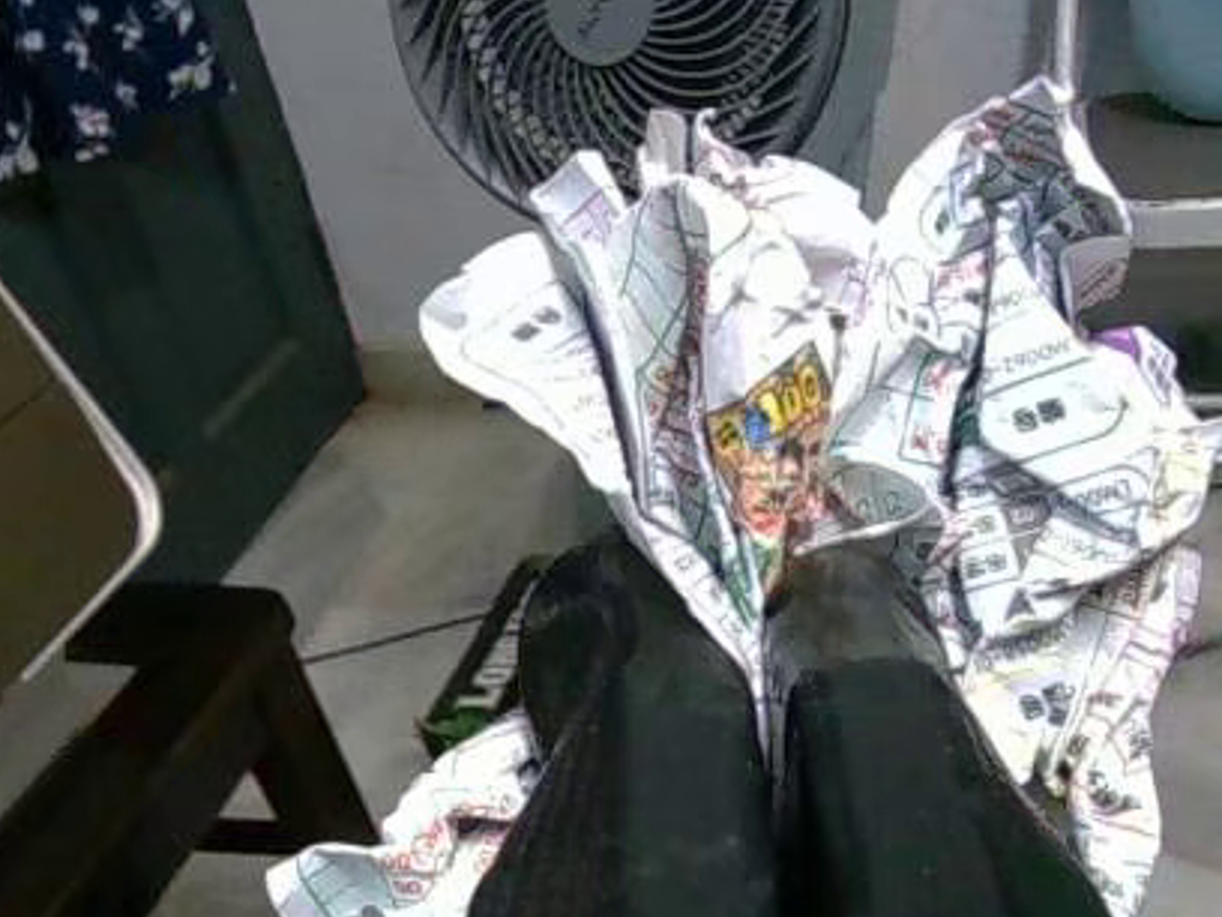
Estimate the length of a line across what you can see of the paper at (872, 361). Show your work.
Physical span ≈ 6.9 cm
Endpoints: (653, 118), (1159, 681)
Apparent span = √((1159 − 653)² + (681 − 118)²) = 757 px
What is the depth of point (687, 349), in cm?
9.2
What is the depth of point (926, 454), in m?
0.101
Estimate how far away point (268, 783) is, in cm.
70.8
